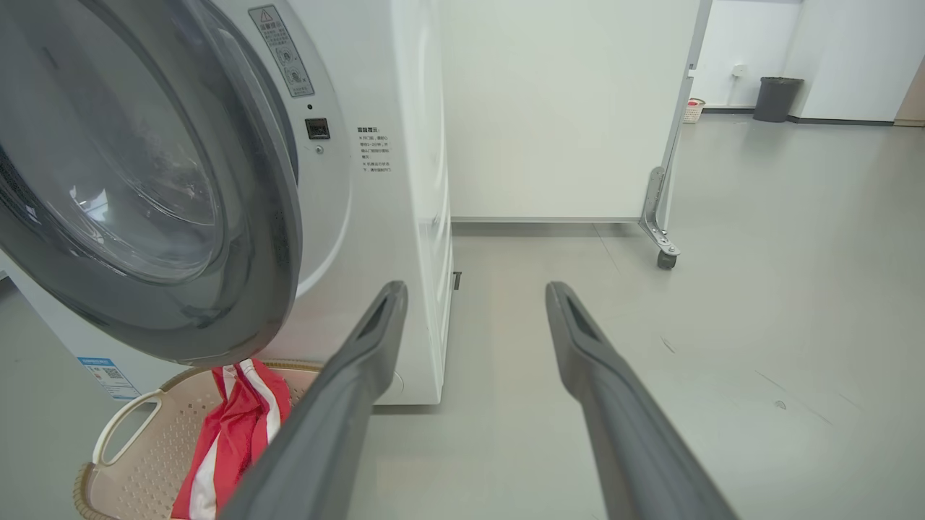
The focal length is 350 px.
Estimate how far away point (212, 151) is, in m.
0.258
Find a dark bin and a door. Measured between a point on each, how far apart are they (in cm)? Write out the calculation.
Dark bin: pixel (777, 98), depth ≈ 250.4 cm
Door: pixel (274, 217), depth ≈ 26.8 cm
Difference across the image ≈ 282.6 cm
Depth difference = 250.4 - 26.8 = 223.6 cm
Distance = sqrt(difference across the image^2 + depth difference^2) = sqrt(282.6^2 + 223.6^2) = 360.4 cm
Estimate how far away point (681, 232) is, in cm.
111.2
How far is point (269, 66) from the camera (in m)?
0.331
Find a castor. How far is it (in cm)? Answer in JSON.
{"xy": [667, 260], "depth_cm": 92.1}
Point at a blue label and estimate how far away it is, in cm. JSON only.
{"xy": [101, 369], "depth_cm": 54.8}
